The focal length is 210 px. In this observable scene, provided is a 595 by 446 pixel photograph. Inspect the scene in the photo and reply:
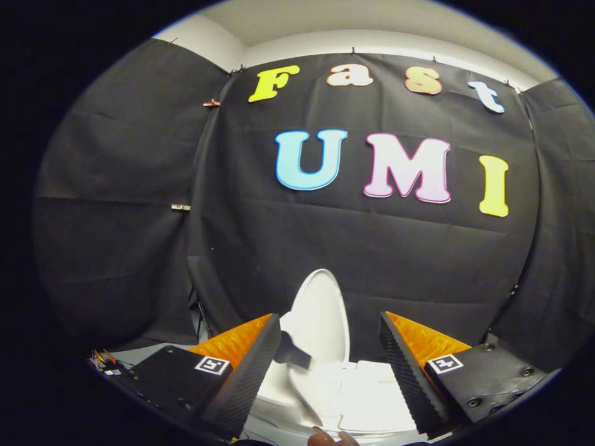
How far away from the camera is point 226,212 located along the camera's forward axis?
96.8 centimetres

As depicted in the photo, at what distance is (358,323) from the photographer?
0.732 metres

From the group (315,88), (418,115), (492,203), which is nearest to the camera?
(492,203)

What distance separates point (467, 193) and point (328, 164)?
1.903ft

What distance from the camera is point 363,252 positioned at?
73.4 centimetres

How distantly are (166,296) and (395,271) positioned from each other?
118.3 cm

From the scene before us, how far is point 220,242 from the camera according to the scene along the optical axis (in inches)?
38.64

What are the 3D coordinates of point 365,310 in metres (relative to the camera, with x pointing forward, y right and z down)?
(0.723, 0.260, 0.402)

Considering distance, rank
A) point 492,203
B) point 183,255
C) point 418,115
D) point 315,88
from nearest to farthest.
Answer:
point 492,203
point 418,115
point 315,88
point 183,255

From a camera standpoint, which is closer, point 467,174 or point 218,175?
point 467,174

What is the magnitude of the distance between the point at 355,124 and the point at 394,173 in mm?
308

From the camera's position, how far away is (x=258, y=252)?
89.8 centimetres

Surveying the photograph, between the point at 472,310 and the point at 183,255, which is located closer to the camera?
the point at 472,310

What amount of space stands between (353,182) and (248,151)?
1.786 ft

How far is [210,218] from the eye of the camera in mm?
1008

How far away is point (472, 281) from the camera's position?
57.2 centimetres

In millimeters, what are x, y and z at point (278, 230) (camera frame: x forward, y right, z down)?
(863, -83, 37)

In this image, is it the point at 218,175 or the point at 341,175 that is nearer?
the point at 341,175

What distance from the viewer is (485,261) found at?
554 mm

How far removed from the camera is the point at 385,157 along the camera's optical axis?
0.719 m

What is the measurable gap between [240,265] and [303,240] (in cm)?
35.1

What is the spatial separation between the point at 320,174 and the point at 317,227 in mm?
244

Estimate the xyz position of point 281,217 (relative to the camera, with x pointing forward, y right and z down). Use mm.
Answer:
(860, -69, -26)
